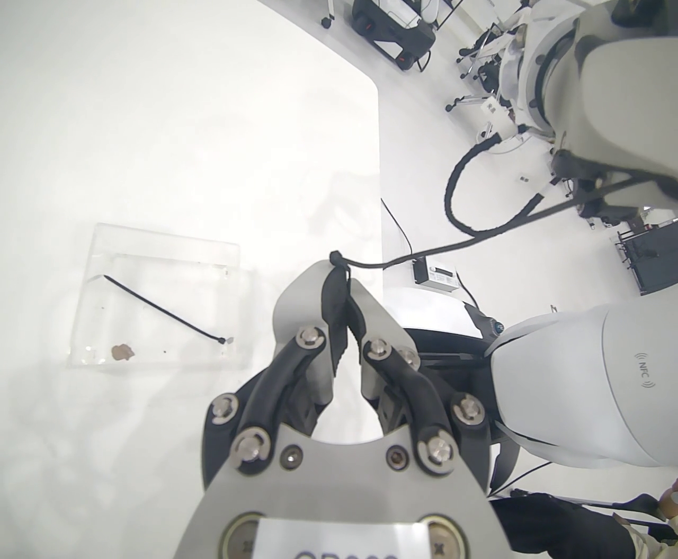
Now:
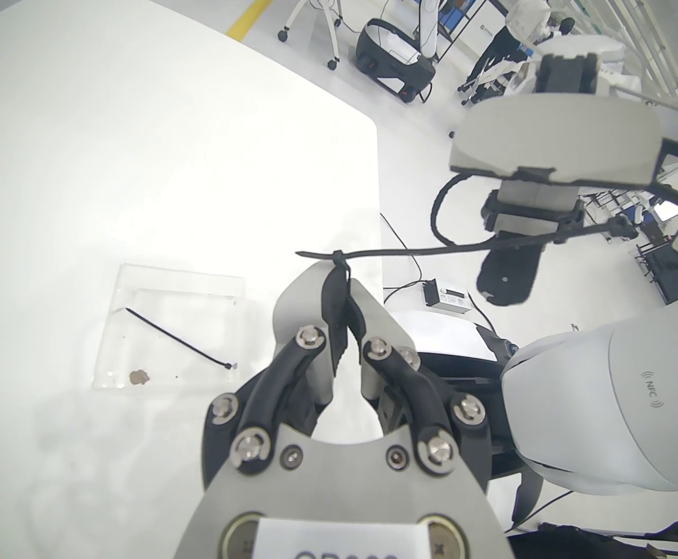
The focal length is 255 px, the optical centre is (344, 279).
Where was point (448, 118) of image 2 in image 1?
[445, 91]
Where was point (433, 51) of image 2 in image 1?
[433, 16]
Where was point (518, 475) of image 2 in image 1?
[497, 445]
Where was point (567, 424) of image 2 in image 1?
[555, 400]
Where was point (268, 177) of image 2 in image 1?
[262, 134]
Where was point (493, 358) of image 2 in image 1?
[479, 335]
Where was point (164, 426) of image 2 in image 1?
[152, 404]
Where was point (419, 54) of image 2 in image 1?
[420, 18]
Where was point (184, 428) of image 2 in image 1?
[175, 406]
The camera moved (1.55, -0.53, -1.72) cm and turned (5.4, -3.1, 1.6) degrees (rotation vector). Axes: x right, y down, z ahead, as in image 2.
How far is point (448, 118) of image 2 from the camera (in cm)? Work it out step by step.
Match in image 1: (445, 91)
Lens distortion: too large to triangulate
Estimated depth ≈ 255.5 cm
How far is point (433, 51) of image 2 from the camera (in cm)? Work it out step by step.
Match in image 1: (433, 16)
Lens distortion: too large to triangulate
Estimated depth ≈ 204.5 cm
